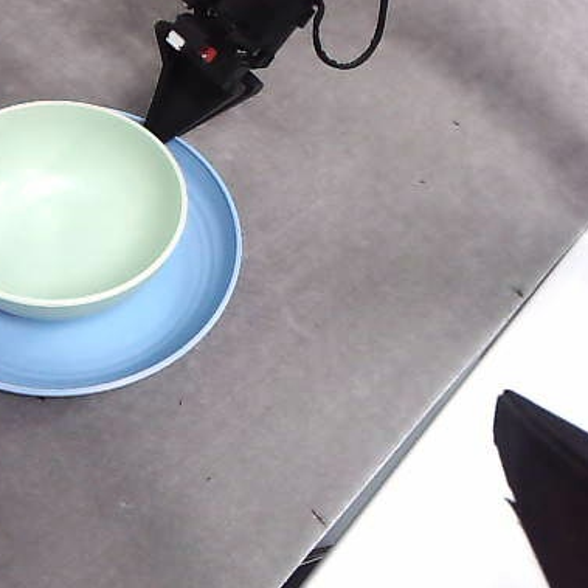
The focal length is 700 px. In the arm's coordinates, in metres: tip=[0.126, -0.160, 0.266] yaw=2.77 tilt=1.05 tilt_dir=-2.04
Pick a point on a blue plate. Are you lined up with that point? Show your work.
Blue plate: at (204, 253)
Where the gripper would land, going straight down: below the image
Error right in the image ≈ 0.018 m
Error up in the image ≈ 0.219 m
Image right, in the arm's axes = (cos(yaw), sin(yaw)) = (cos(2.77), sin(2.77)) = (-0.932, 0.363)
Image up, in the arm's axes = (-sin(yaw), cos(yaw)) = (-0.363, -0.932)
Move = error right × image right + error up × image up = 0.018 × (-0.932, 0.363) + 0.219 × (-0.363, -0.932) = (-0.096, -0.198) m
Target = tip + move = (0.126, -0.160) + (-0.096, -0.198) = (0.030, -0.358) m
Length of the move = √((-0.096)² + (-0.198)²) = 0.220 m
Lined up (within 0.02 m)? 0.220 ≥ 0.02, so no
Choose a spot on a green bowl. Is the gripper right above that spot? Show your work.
Green bowl: at (51, 205)
Where the gripper would land, going straight down: below the image
Error right in the image ≈ -0.080 m
Error up in the image ≈ 0.248 m
Image right, in the arm's axes = (cos(yaw), sin(yaw)) = (cos(2.77), sin(2.77)) = (-0.932, 0.363)
Image up, in the arm's axes = (-sin(yaw), cos(yaw)) = (-0.363, -0.932)
Move = error right × image right + error up × image up = -0.080 × (-0.932, 0.363) + 0.248 × (-0.363, -0.932) = (-0.015, -0.260) m
Target = tip + move = (0.126, -0.160) + (-0.015, -0.260) = (0.111, -0.420) m
Length of the move = √((-0.015)² + (-0.260)²) = 0.260 m
Lined up (within 0.02 m)? 0.260 ≥ 0.02, so no
